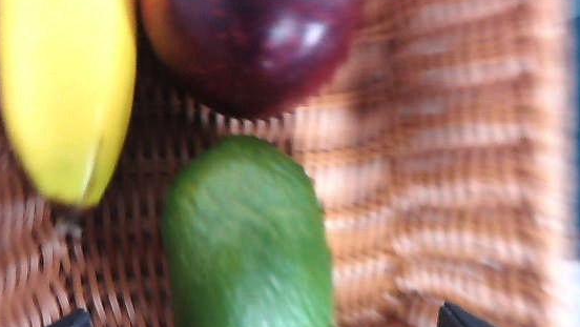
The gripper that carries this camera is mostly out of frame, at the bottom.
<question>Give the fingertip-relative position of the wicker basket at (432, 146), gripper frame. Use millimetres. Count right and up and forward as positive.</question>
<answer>+61, +28, +71</answer>
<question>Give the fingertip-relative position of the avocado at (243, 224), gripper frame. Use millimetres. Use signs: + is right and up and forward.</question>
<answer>-8, +18, +20</answer>
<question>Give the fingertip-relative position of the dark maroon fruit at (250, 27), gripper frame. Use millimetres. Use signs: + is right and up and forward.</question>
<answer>-5, +70, +26</answer>
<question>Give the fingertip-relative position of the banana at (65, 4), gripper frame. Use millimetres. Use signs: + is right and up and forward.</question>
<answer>-55, +76, +36</answer>
